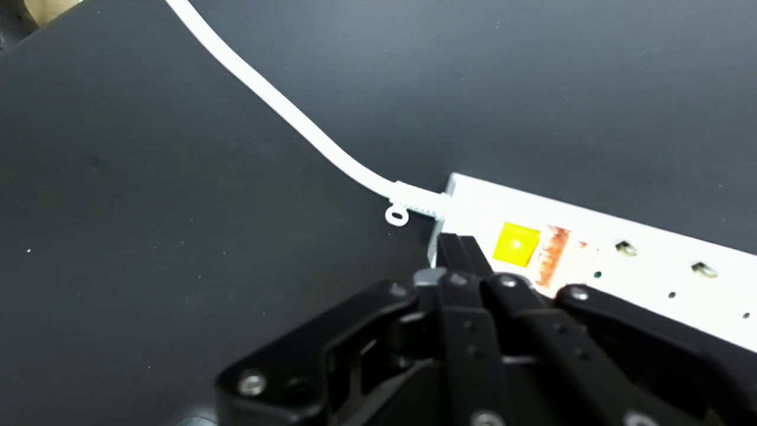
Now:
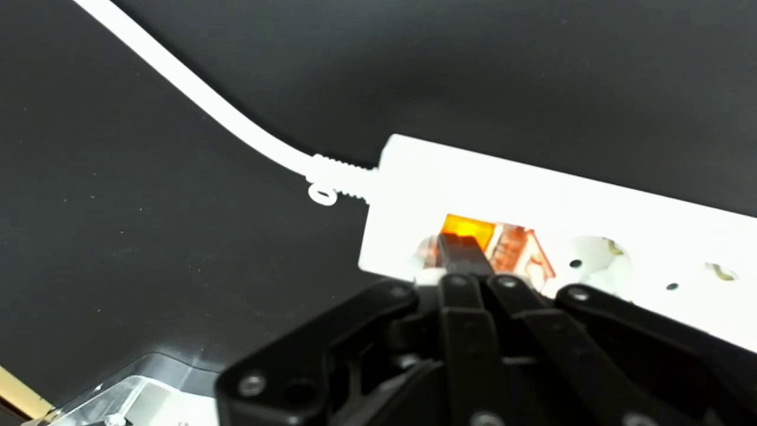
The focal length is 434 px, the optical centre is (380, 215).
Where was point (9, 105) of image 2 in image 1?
[139, 161]
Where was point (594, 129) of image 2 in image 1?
[599, 172]
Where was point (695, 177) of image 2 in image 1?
[676, 207]
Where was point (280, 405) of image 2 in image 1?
on the gripper
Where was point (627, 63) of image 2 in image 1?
[615, 124]
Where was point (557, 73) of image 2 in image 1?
[569, 131]
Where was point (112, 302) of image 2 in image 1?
[171, 354]
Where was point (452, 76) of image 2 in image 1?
[495, 135]
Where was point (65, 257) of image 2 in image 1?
[140, 305]
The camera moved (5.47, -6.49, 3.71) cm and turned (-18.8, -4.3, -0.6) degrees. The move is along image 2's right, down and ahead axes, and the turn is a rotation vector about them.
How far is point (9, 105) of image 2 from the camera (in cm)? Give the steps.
In image 1: (139, 161)
Lens distortion: small
Without the rotation = (139, 161) rotated by (18.8, 4.3, 0.6) degrees = (160, 7)
Shift in x = 160 − 9 = 151 px
Pixels from centre = 160 − 380 = -220 px
Depth = (focal length × move right − pixels from centre × move ahead) ÷ shift = (434 × 5.47 − (-220) × 3.71) ÷ 151 = (2373.98 − (-816.2)) ÷ 151 = 3190.18 ÷ 151 = 21.1 cm
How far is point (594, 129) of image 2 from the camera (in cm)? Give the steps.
In image 1: (599, 172)
Lens distortion: small
Without the rotation = (599, 172) rotated by (18.8, 4.3, 0.6) degrees = (667, 15)
Shift in y = 15 − 129 = -114 px
Pixels from centre = 15 − 215 = -200 px
Depth = (focal length × move down − pixels from centre × move ahead) ÷ shift = (434 × (-6.49) − (-200) × 3.71) ÷ (-114) = (-2816.66 − (-742)) ÷ (-114) = -2074.66 ÷ (-114) = 18.2 cm
